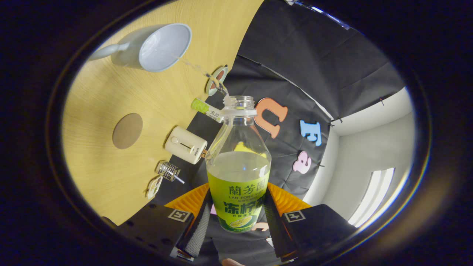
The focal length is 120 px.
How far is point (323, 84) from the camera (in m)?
0.810
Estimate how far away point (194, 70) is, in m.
0.414
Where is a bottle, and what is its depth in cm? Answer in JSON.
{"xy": [238, 156], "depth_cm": 9.8}
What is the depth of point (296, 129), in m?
1.012
